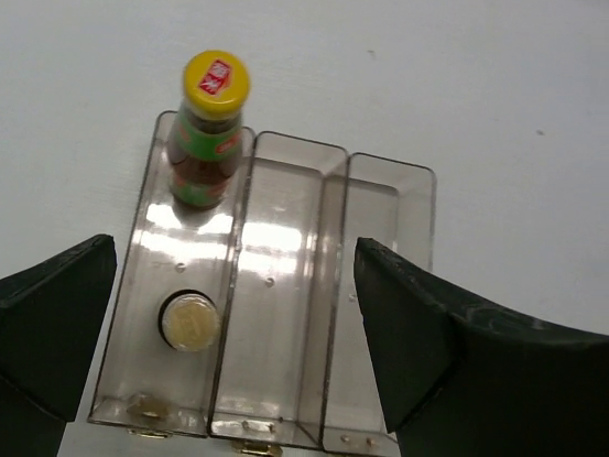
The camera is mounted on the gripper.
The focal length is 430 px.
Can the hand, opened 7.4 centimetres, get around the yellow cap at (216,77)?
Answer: Yes.
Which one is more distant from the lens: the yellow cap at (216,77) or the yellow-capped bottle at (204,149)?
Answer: The yellow-capped bottle.
